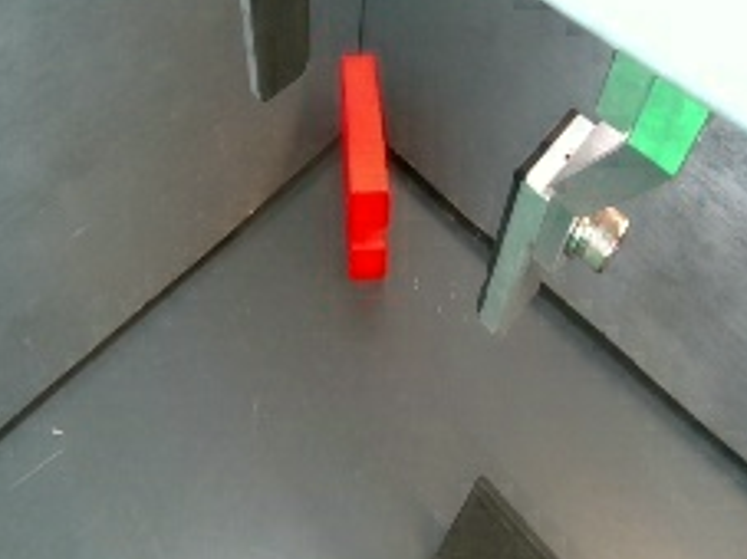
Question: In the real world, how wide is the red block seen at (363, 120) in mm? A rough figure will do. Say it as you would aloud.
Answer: Twenty-five millimetres.

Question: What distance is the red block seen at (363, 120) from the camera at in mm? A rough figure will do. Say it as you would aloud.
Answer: Three hundred twenty-seven millimetres.

